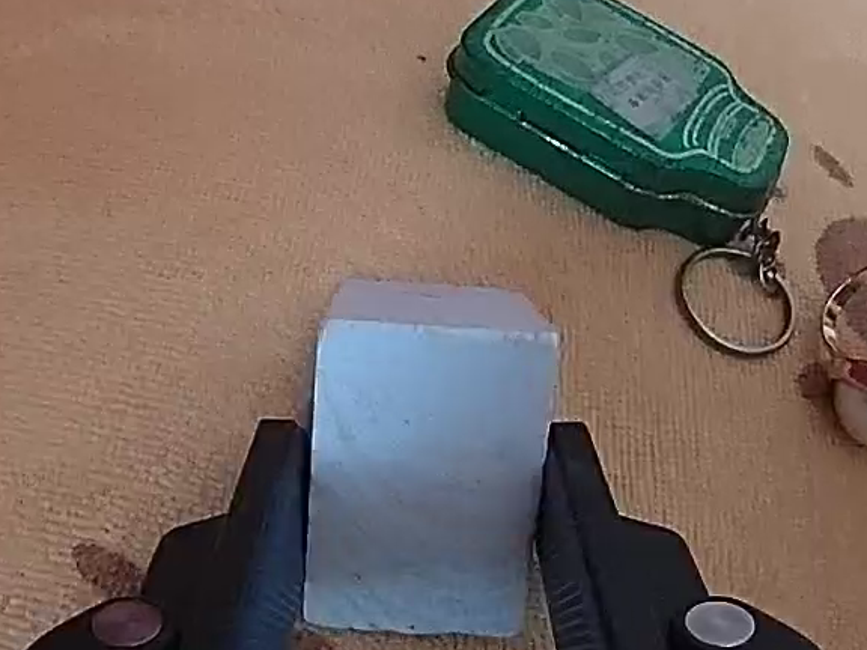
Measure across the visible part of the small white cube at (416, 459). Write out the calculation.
Real size ≈ 2.9 cm
Opposite edges: (309, 452), (542, 468)
Apparent size = √((542 - 309)² + (468 - 452)²) = 234 px
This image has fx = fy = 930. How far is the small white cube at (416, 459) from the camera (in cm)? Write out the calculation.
Distance from the camera = focal length · real size / apparent size = 930 · 2.9 / 234 = 11.5 cm
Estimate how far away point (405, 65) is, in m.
0.194
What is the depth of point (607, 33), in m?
0.184
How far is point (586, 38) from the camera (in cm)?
18.1
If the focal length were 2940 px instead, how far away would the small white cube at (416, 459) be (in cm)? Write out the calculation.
Distance from the camera = focal length · real size / apparent size = 2940 · 2.9 / 234 = 36.4 cm
